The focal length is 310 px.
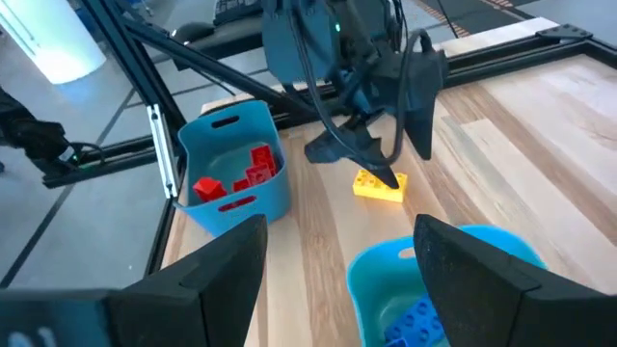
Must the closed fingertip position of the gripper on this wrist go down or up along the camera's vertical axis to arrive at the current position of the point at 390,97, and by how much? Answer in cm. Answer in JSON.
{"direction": "up", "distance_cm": 9.1}

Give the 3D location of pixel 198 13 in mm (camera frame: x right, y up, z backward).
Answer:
(-358, 502, -960)

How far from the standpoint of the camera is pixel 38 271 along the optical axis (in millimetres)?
1659

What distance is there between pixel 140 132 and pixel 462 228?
2.687 meters

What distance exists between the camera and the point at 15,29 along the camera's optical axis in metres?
3.192

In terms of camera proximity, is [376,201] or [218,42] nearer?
[376,201]

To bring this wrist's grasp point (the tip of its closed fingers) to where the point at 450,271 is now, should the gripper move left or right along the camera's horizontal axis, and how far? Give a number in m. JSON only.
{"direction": "right", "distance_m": 0.026}

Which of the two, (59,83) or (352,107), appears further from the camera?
(59,83)

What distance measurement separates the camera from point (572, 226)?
32.5 cm

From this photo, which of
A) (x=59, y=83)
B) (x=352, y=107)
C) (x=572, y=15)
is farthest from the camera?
(x=59, y=83)

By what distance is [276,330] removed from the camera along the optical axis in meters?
0.312

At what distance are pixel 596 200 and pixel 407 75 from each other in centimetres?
26.9

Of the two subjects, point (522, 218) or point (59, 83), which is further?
point (59, 83)

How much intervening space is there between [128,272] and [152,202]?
46.5 cm

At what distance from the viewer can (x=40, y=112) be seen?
3192 millimetres

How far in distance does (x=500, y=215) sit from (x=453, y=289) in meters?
0.324

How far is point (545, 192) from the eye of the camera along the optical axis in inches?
14.20

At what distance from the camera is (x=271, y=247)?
15.25 inches

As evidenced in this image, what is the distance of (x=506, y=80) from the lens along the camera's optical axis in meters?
0.533

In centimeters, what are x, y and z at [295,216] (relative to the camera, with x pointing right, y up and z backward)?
(-2.4, -5.5, -41.5)

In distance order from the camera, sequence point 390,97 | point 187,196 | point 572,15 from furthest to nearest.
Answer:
point 572,15 → point 187,196 → point 390,97

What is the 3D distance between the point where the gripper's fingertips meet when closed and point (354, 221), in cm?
28.6

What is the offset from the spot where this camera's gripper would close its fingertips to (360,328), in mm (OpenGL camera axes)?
(27, -104, -140)

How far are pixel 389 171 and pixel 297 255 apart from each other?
0.147 m

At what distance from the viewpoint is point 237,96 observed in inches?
27.25

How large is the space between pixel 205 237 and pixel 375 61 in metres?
0.308

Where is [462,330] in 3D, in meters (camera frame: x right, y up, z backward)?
(0.038, -0.039, -0.078)
